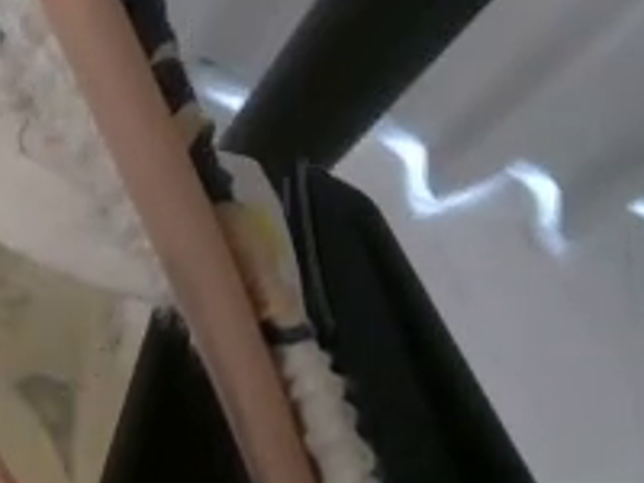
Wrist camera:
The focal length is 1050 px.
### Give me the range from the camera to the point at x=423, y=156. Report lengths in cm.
131.4

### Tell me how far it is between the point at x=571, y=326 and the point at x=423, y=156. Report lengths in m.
0.289

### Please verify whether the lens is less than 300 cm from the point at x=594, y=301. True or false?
true

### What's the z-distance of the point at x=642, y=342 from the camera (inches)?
55.2

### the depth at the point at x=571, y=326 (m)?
1.366

